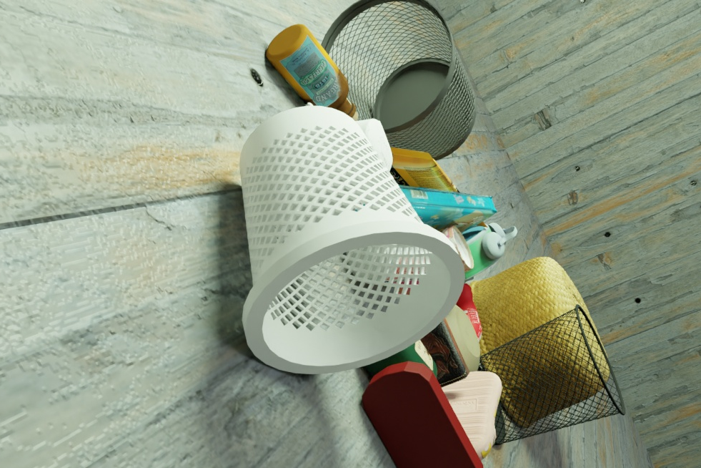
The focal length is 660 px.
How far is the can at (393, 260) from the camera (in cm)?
86.4
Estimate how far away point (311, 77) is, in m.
0.884
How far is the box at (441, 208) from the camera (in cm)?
95.2
